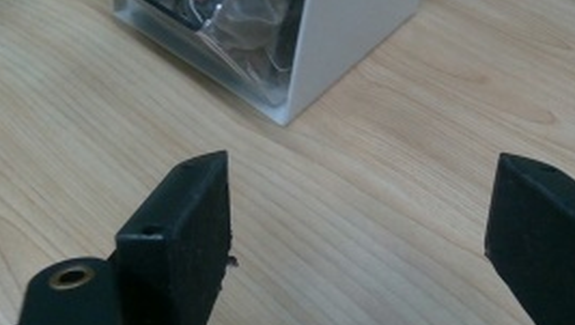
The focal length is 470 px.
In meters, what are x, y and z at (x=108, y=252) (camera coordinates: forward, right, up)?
(0.195, -0.073, -0.037)

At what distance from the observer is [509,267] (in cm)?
9.1

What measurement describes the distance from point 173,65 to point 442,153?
0.494ft

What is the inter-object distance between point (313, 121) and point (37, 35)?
16.9cm

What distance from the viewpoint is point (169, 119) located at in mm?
237

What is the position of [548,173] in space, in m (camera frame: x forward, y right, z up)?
(0.087, 0.050, -0.002)

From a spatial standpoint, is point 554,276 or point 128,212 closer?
point 554,276

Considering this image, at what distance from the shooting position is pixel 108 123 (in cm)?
23.6

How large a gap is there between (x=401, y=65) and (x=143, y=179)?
0.495 ft

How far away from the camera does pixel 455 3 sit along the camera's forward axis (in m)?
0.297

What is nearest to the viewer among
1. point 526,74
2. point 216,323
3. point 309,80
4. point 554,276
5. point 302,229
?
point 554,276

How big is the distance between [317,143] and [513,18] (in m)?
0.164

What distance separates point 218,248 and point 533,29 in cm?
27.0

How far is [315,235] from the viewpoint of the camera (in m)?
0.199

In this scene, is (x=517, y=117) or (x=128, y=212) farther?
(x=517, y=117)

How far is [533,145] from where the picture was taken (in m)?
0.227

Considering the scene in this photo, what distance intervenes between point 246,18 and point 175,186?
0.356 feet

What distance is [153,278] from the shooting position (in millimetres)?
71

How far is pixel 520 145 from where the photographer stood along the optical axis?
0.227m

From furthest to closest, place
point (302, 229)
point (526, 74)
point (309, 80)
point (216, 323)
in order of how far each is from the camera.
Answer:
point (526, 74), point (309, 80), point (302, 229), point (216, 323)

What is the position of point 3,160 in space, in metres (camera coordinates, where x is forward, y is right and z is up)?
(0.223, -0.131, 0.001)

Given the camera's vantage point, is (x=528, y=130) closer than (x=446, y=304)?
No

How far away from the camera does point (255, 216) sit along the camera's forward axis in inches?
8.04
